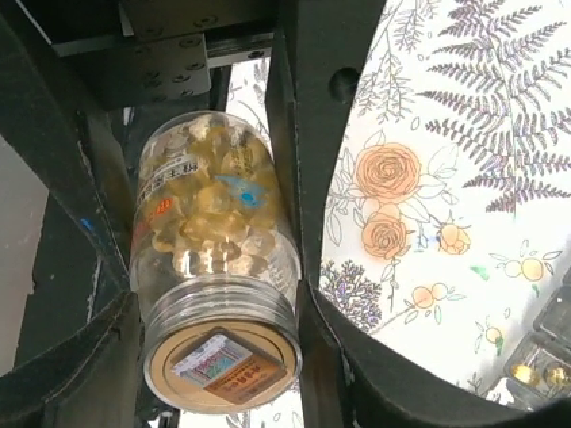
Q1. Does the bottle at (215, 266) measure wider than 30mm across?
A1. yes

